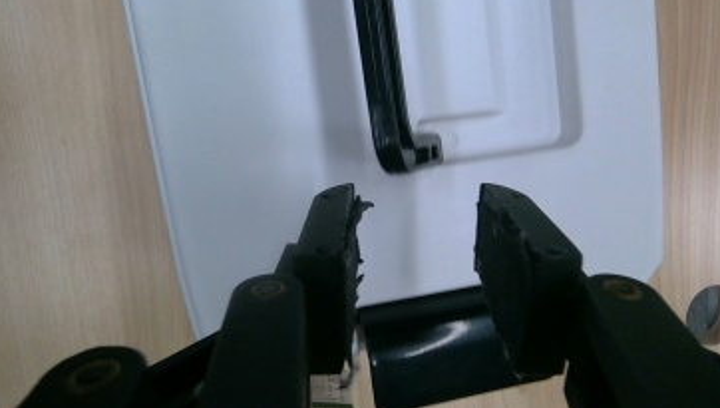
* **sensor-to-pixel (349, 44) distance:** 14.3 centimeters
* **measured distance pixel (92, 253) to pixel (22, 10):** 14.6 centimeters
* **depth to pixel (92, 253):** 27.7 centimeters
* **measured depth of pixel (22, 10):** 25.6 centimeters
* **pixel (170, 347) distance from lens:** 28.8 centimeters
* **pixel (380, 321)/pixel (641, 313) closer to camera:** pixel (641, 313)
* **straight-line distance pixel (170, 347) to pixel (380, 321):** 20.1 centimeters
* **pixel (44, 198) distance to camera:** 27.0 centimeters
